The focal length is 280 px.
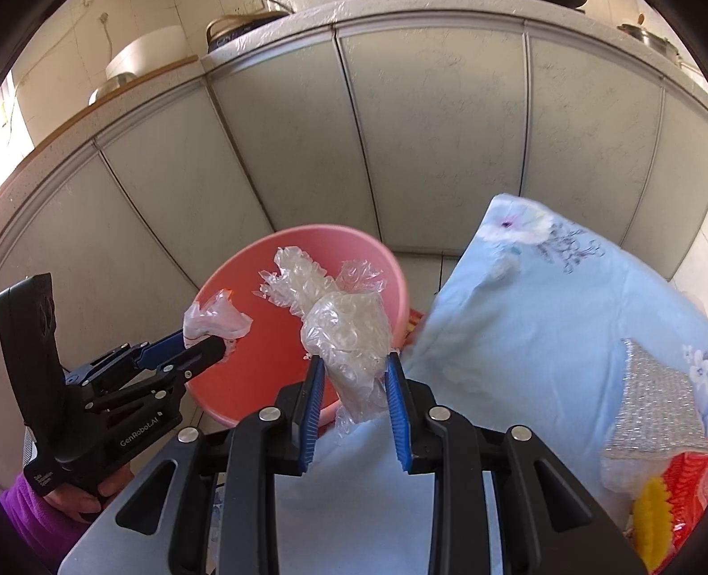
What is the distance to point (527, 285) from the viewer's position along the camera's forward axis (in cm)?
20.3

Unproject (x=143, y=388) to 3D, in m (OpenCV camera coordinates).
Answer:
(-0.115, 0.054, 0.110)

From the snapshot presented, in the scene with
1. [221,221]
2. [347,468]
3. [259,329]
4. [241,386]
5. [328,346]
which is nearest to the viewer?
[328,346]

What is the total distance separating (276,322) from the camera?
34.8cm

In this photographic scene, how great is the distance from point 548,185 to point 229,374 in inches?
29.67

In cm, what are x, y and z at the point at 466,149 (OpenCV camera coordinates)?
(25.8, -32.0, 54.0)

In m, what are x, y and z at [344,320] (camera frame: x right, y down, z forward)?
(-0.004, 0.015, 0.122)

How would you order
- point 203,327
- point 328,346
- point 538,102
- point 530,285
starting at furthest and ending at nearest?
point 538,102, point 530,285, point 203,327, point 328,346

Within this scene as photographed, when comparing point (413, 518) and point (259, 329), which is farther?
point (259, 329)

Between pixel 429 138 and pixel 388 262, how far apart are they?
46.7cm

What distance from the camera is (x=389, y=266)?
24.0 centimetres

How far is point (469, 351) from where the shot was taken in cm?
18.2

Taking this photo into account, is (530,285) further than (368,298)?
Yes

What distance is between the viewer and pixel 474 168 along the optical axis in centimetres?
57.0

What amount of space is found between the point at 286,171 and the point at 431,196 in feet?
1.349

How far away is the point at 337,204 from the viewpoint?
77.9 cm

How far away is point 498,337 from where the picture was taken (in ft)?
0.605

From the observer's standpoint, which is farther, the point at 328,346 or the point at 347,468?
the point at 347,468

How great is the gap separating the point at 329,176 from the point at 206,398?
0.653 metres

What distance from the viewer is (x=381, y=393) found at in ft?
0.387

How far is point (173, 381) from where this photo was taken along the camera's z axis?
0.125 meters

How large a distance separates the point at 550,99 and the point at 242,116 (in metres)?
0.758

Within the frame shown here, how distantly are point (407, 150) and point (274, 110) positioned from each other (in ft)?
1.151
